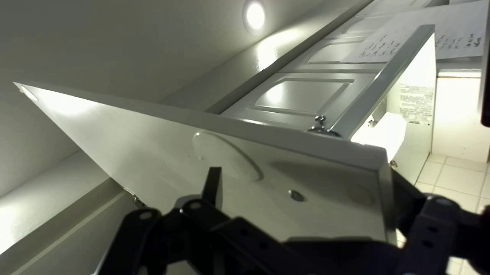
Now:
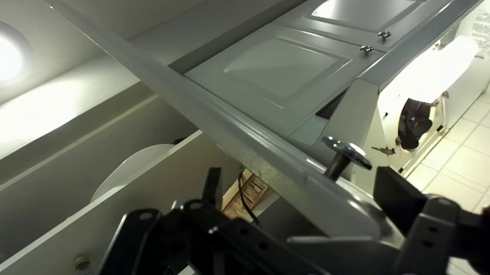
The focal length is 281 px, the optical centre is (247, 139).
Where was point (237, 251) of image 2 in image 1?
on the gripper
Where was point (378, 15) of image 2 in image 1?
[314, 99]
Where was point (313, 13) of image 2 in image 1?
[256, 104]
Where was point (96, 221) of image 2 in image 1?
out of view
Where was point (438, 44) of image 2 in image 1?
[371, 120]
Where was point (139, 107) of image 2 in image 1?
[82, 227]
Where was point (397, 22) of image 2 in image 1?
[331, 104]
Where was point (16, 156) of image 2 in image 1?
out of view
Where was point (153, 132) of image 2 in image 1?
[100, 251]
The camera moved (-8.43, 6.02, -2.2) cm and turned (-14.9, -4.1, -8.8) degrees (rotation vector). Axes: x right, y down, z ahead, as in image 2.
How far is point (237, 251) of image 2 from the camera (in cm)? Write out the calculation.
Match in image 1: it moves with the camera, so can't triangulate
Depth by eye ≈ 8.5 cm
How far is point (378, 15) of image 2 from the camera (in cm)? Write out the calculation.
Match in image 1: (314, 99)
Lens distortion: small
Without the rotation = (314, 99) rotated by (14.9, 4.1, 8.8) degrees = (353, 32)
Shift in x = 353 - 378 = -25 px
Pixels from centre = 353 - 247 = 106 px
Depth = (focal length × move right - pixels from centre × move ahead) / shift = (281 × (-8.43) - 106 × (-2.2)) / (-25) = (-2368.83 - (-233.2)) / (-25) = -2135.63 / (-25) = 85.4 cm
